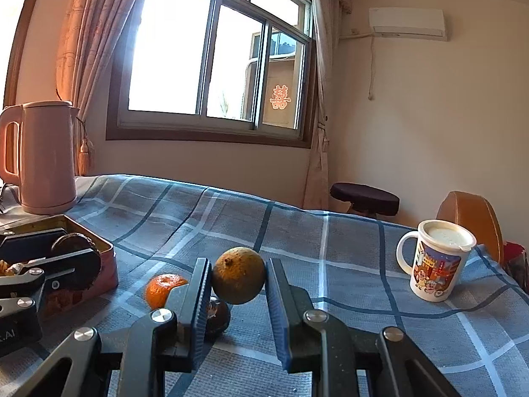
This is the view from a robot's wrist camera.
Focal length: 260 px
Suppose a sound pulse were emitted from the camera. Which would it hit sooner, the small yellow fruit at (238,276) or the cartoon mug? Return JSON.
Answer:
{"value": "the small yellow fruit"}
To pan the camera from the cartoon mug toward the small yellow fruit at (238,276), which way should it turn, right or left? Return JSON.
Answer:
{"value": "left"}
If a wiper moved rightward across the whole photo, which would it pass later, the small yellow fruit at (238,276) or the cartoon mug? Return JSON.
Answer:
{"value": "the cartoon mug"}
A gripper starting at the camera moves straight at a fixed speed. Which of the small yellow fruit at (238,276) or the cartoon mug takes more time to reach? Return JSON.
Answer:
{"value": "the cartoon mug"}
